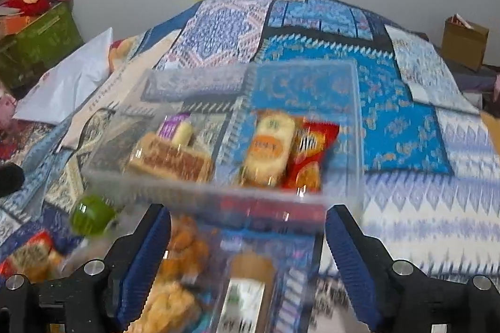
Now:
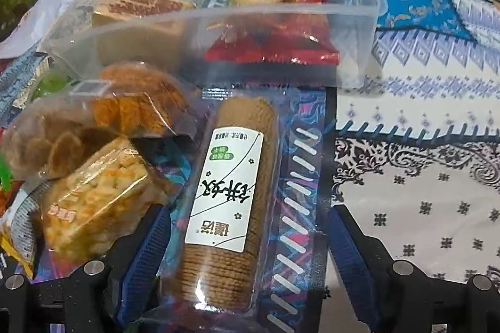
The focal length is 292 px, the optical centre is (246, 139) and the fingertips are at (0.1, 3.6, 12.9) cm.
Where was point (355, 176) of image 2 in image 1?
[328, 309]
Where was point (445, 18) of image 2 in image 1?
[429, 150]
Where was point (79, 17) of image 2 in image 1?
[114, 149]
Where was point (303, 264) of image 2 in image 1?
out of view
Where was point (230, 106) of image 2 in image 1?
[242, 262]
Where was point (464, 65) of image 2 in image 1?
[434, 207]
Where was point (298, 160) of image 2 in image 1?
[288, 296]
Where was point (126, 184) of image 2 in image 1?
[177, 306]
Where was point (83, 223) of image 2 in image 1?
out of view
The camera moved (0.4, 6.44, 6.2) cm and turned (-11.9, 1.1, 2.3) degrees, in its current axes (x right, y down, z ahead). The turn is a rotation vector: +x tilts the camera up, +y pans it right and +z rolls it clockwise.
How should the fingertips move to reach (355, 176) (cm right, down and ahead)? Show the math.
Same point in image 1: (328, 309)
Lens distortion: too large to triangulate
Depth by eye ≈ 14.4 cm
Right of the camera ≈ 5.7 cm
Down from the camera ≈ 1.9 cm
From the fingertips = (right, down, depth) - fingertips = (5.7, 1.9, 14.4) - (0.1, 3.6, 12.9) = (5.6, -1.7, 1.5) cm
Would the fingertips close on that exact spot? no
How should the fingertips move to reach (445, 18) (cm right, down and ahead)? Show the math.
Same point in image 1: (429, 150)
Lens distortion: too large to triangulate
Depth by eye ≈ 21.4 cm
Right of the camera ≈ 19.2 cm
Down from the camera ≈ -11.7 cm
From the fingertips = (right, down, depth) - fingertips = (19.2, -11.7, 21.4) - (0.1, 3.6, 12.9) = (19.1, -15.3, 8.5) cm
Would the fingertips close on that exact spot? no
